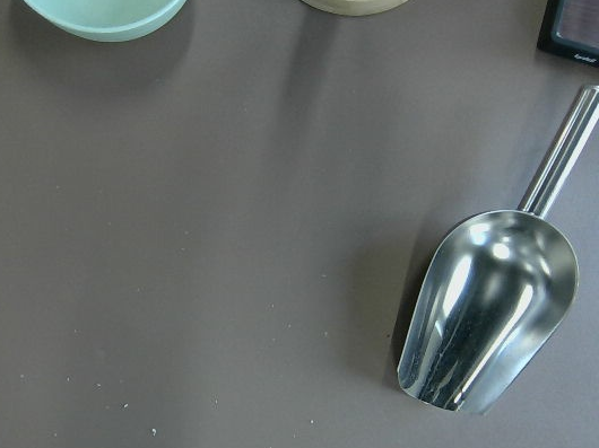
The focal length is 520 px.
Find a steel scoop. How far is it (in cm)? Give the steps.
Pixel: (502, 277)
Endpoints: (474, 217), (573, 296)
Apparent size = sqrt((573 - 474)^2 + (296 - 217)^2) = 127 px
True size ≈ 8.3 cm
Distance = focal length * true size / apparent size = 520 * 8.3 / 127 = 34.0 cm
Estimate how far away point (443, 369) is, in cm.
36.4
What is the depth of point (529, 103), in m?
0.389
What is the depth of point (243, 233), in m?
0.381
